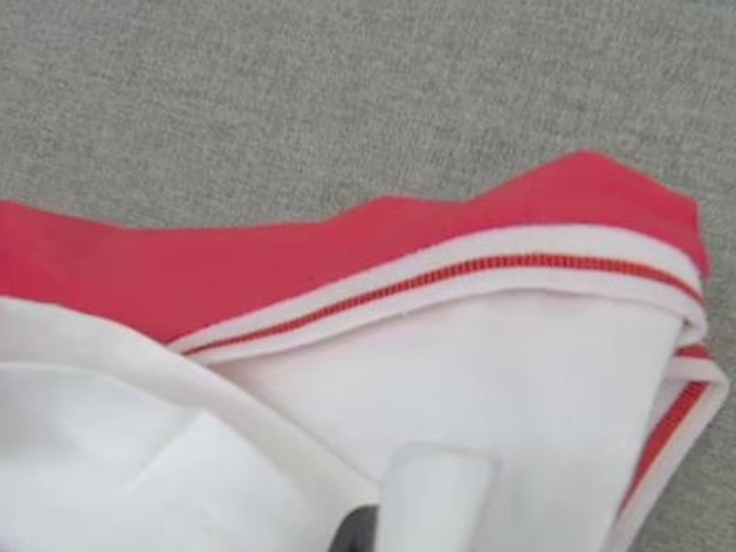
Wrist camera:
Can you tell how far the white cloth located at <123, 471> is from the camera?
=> 13.2 centimetres, roughly.
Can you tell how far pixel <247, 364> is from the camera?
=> 16.5 centimetres, roughly.
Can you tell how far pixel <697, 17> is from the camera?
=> 18.3 centimetres, roughly.
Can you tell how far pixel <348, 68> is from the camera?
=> 20.2 centimetres, roughly.
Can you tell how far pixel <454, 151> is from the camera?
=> 18.7 centimetres, roughly.
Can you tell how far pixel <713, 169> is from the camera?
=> 17.0 centimetres, roughly.
